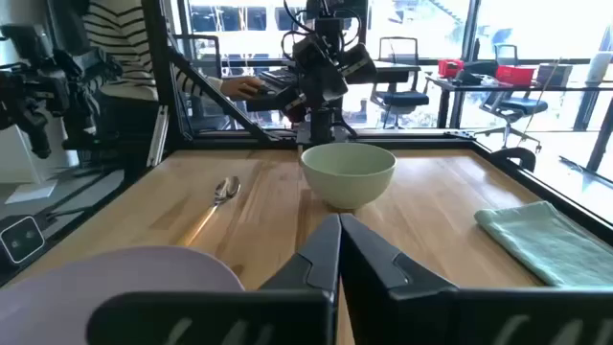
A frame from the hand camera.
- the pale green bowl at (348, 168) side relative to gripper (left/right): Right.
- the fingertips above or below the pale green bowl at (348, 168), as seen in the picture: Below.
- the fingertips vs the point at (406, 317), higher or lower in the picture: Higher.
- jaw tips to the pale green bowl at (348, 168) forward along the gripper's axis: 42.7 cm.
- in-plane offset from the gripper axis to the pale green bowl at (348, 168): 5.7 cm right, 12.9 cm down.
